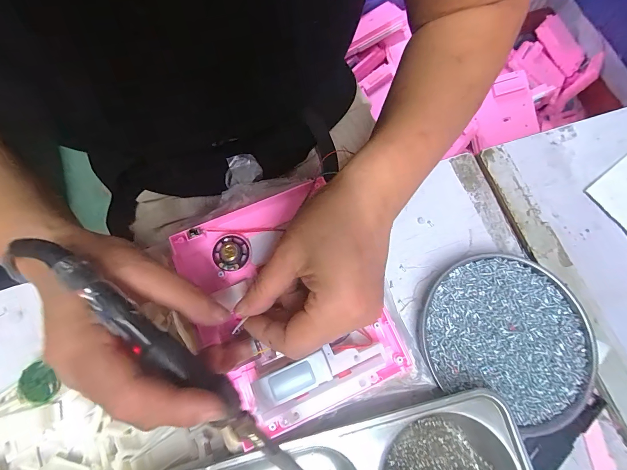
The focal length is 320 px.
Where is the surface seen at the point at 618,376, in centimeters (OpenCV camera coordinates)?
(25.2, 11.7, 26.5)

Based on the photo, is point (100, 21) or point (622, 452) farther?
point (100, 21)

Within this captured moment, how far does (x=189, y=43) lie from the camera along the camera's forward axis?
0.390 m

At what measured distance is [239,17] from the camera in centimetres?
38.1

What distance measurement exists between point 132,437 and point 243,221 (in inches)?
7.29

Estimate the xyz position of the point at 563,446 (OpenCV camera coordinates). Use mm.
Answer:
(192, 162, 247)

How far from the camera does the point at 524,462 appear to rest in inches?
8.74

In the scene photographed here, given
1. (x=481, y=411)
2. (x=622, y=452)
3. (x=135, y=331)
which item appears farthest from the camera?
(x=622, y=452)

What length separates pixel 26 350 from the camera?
0.266 metres

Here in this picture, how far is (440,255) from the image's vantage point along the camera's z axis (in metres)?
0.299

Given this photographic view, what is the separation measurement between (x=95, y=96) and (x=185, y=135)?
10.3 cm

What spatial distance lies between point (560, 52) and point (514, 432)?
109.4 cm

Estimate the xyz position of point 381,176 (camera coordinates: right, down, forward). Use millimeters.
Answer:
(42, -37, 202)

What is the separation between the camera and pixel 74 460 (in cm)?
24.0

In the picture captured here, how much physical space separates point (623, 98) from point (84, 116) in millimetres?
1199

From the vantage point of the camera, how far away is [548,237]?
0.302 meters

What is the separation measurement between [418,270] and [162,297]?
0.215 meters

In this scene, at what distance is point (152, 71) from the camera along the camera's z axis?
0.392 metres

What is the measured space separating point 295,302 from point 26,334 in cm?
23.4

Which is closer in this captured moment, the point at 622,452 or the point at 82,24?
the point at 622,452

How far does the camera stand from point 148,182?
41.5 cm

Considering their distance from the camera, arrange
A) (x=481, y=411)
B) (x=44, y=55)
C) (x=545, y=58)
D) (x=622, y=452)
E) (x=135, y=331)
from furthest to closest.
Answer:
(x=545, y=58) → (x=44, y=55) → (x=622, y=452) → (x=481, y=411) → (x=135, y=331)
